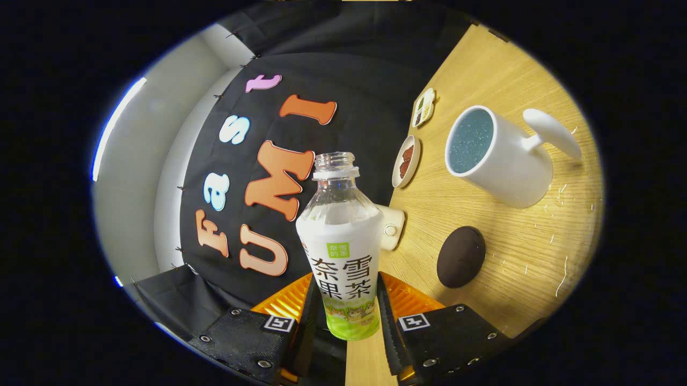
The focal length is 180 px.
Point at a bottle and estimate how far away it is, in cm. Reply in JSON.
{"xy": [340, 219], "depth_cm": 9.7}
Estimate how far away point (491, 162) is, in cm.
10.2
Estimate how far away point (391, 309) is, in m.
0.09
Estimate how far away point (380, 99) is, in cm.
74.2
